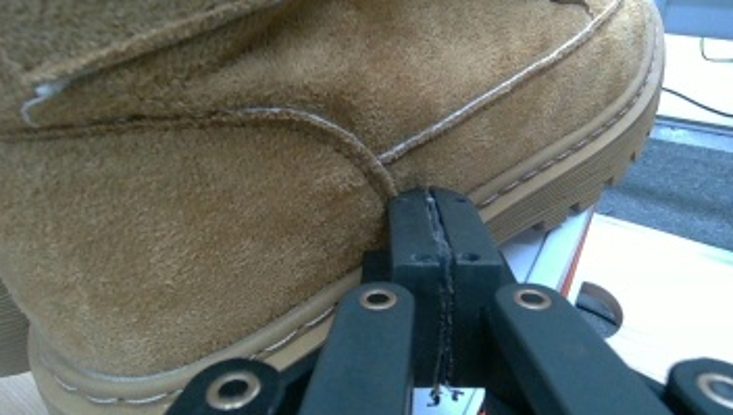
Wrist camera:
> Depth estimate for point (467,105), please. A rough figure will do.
About 13 cm.
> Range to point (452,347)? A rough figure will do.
About 8 cm.
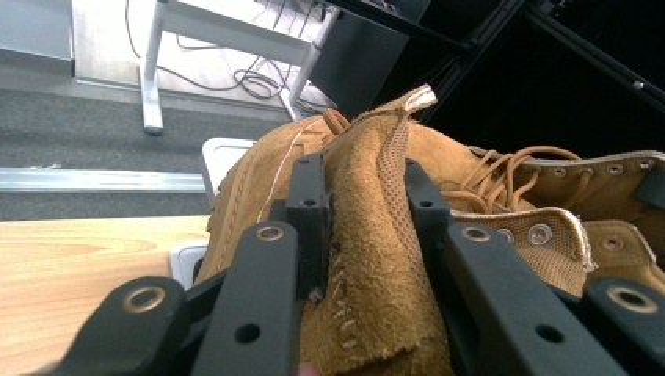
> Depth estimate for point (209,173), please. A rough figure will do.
About 27 cm.
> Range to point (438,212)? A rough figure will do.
About 8 cm.
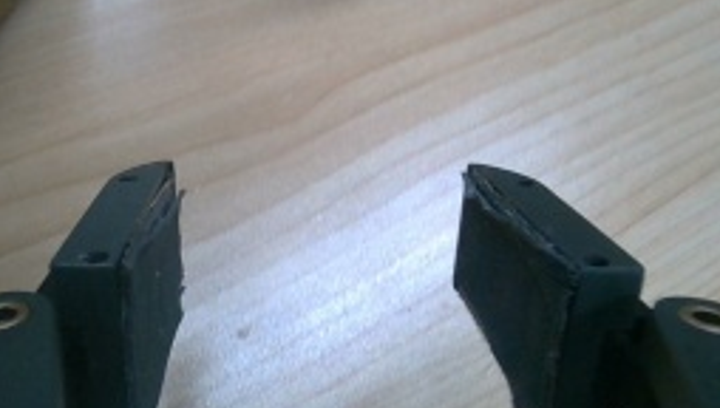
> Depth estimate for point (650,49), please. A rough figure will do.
About 21 cm.
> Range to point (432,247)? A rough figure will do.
About 16 cm.
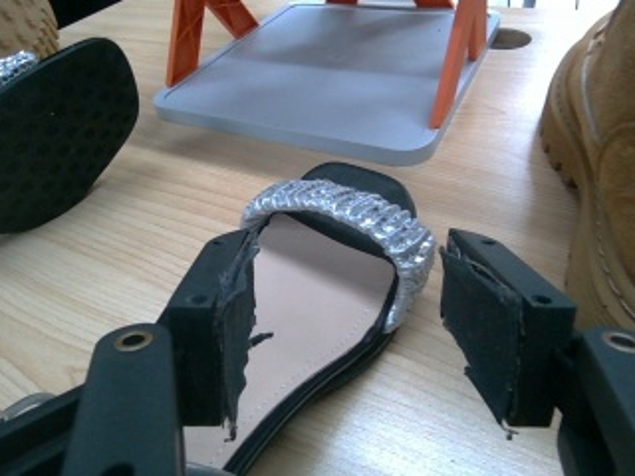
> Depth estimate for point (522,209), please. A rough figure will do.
About 24 cm.
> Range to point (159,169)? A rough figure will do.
About 31 cm.
